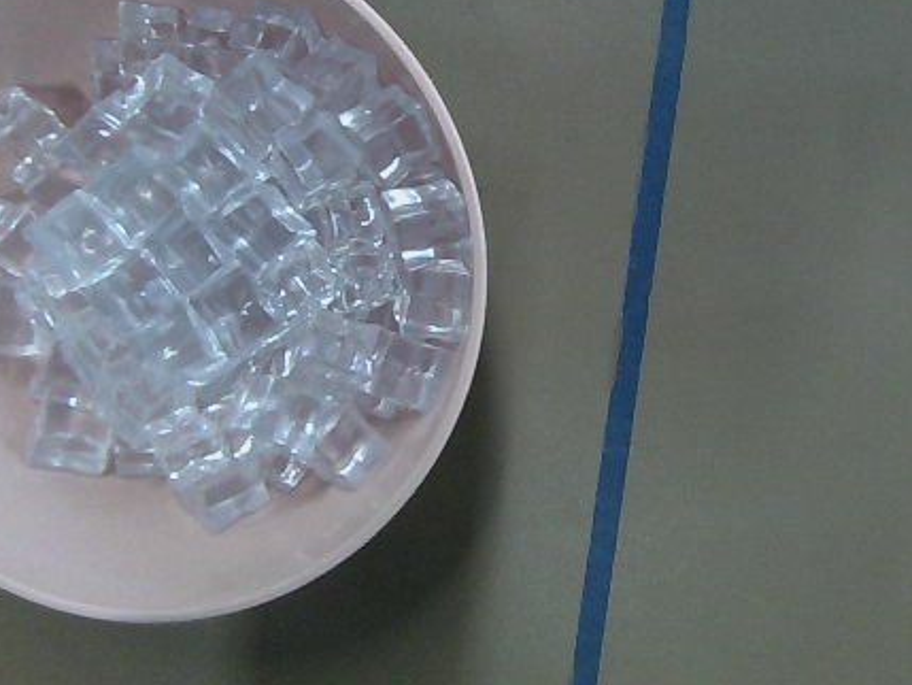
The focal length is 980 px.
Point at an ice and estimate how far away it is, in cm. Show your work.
Location: (3, 326)
Endpoints: (3, 356), (13, 278)
Size in the image = sqrt((13 - 3)^2 + (356 - 278)^2) = 79 px
Real size ≈ 2.7 cm
Depth = focal length * real size / size in the image = 980 * 2.7 / 79 = 33.5 cm
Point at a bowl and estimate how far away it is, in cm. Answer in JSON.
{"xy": [11, 13], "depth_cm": 30.3}
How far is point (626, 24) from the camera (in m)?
0.36
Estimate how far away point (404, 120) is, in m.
0.31
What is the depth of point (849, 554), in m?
0.37
